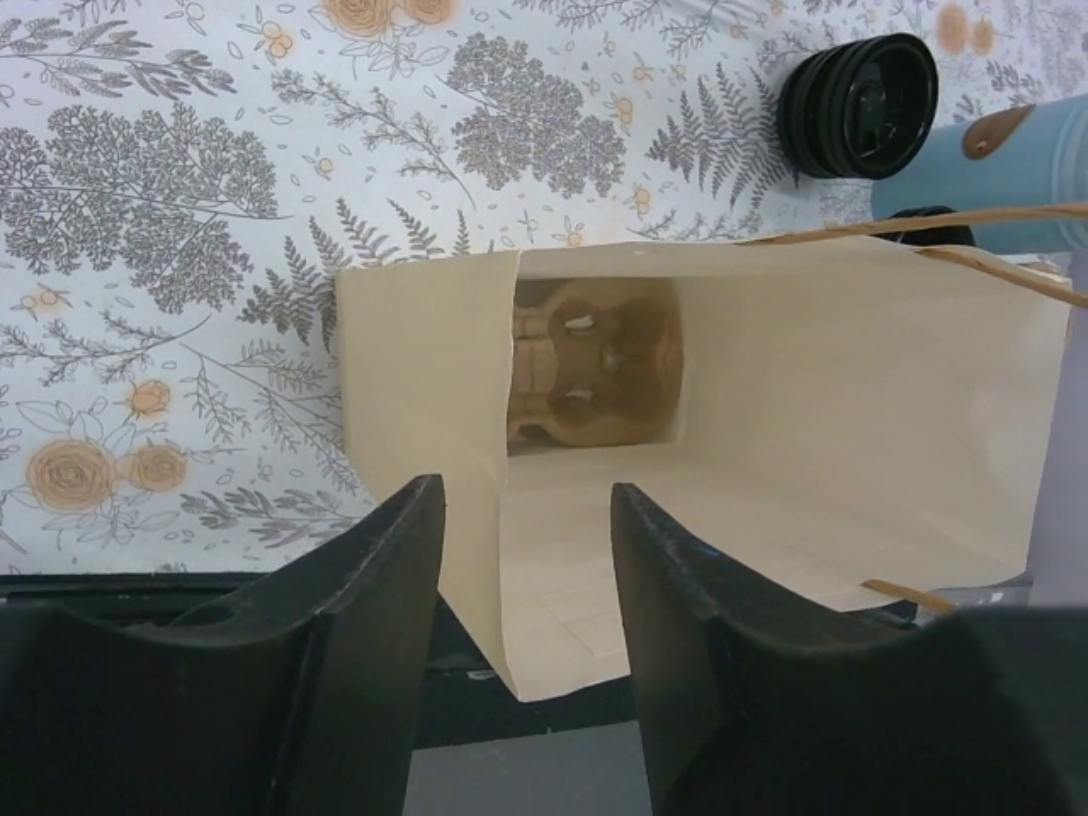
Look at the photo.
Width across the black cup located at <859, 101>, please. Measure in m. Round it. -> ~0.10 m
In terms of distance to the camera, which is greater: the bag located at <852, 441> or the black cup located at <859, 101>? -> the black cup
